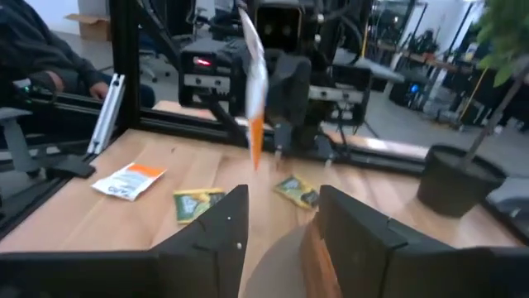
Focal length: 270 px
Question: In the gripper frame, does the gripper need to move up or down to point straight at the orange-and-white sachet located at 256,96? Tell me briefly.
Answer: Go up.

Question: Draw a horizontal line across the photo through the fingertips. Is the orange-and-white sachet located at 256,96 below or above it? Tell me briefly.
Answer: In the photo, the orange-and-white sachet located at 256,96 is above the fingertips.

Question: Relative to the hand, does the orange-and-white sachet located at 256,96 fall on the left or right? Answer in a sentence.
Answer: For alignment with the orange-and-white sachet located at 256,96, the direction of travel is left.

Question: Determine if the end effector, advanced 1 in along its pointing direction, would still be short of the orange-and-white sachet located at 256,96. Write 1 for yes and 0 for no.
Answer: 1

